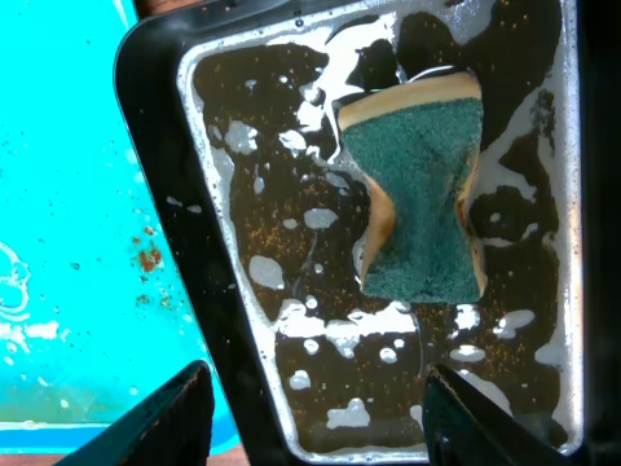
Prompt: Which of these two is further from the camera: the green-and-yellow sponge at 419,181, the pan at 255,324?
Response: The pan.

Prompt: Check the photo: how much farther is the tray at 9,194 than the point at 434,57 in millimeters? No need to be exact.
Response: 66 millimetres.

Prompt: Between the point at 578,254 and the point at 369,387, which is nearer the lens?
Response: The point at 578,254.

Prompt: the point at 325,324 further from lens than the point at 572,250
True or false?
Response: True.

